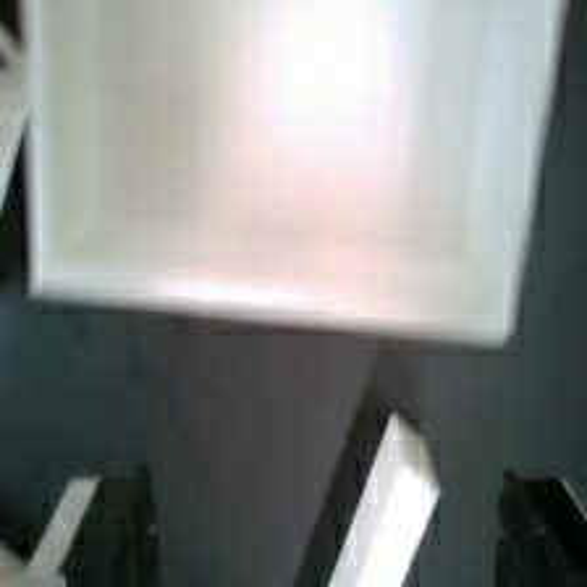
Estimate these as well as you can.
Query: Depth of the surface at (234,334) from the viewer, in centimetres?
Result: 22.9 cm from the camera.
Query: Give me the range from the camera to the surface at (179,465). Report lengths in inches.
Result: Around 9.5 in.
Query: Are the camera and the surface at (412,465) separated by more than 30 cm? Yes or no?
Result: No
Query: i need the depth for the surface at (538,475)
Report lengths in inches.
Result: About 9.6 in from the camera.
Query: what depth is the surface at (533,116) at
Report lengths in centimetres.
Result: Roughly 21.2 cm.
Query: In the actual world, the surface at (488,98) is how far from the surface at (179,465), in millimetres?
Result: 202 mm
